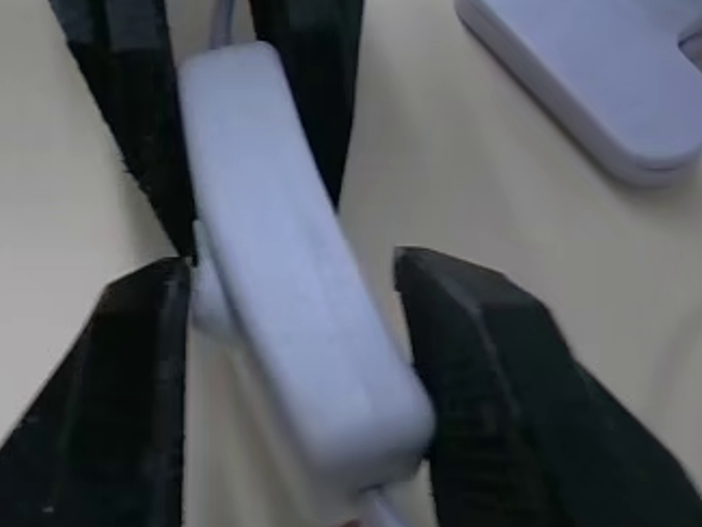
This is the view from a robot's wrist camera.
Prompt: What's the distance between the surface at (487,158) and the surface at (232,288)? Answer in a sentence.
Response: The vector from the surface at (487,158) to the surface at (232,288) has a length of 123 mm.

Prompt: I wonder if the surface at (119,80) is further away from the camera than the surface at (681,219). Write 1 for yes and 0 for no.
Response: 0

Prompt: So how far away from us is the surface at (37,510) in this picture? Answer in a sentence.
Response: From where the picture was taken, the surface at (37,510) is about 62 mm away.

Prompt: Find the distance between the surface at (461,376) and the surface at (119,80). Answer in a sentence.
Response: The vector from the surface at (461,376) to the surface at (119,80) has a length of 56 mm.

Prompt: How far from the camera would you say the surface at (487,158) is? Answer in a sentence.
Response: Measured from the camera, the surface at (487,158) is 202 mm away.

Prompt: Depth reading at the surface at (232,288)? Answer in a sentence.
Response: The surface at (232,288) is at a depth of 90 mm.

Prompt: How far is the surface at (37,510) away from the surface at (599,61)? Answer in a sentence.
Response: As the crow flies, the surface at (37,510) to the surface at (599,61) is 174 mm.

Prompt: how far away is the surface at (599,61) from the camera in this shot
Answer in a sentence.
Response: Seen from the camera, the surface at (599,61) lies at a depth of 203 mm.

